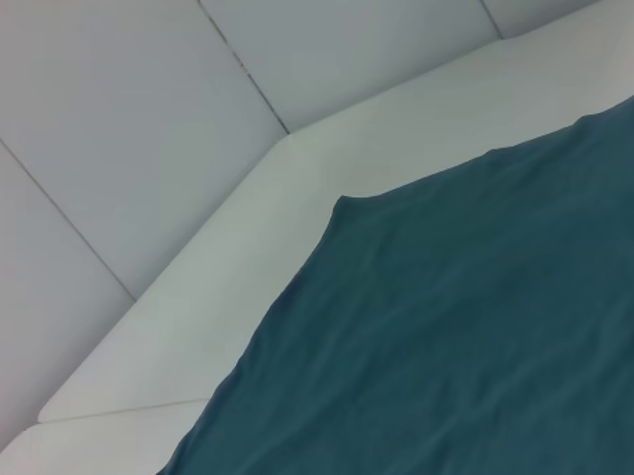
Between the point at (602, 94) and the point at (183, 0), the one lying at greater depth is the point at (183, 0).
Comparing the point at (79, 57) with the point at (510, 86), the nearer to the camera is the point at (510, 86).
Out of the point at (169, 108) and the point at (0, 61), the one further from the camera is the point at (169, 108).
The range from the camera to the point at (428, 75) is 42.8 inches.
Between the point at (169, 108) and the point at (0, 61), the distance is 9.4 inches.
